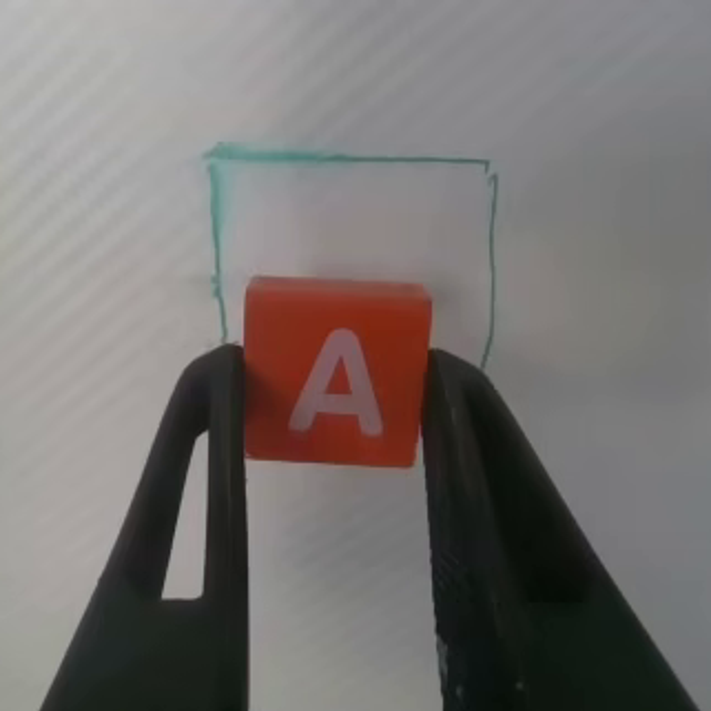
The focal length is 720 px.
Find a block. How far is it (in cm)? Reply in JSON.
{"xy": [333, 331], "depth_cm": 11.5}
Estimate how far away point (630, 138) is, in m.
0.138
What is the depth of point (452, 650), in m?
0.089
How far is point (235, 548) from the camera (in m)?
0.086
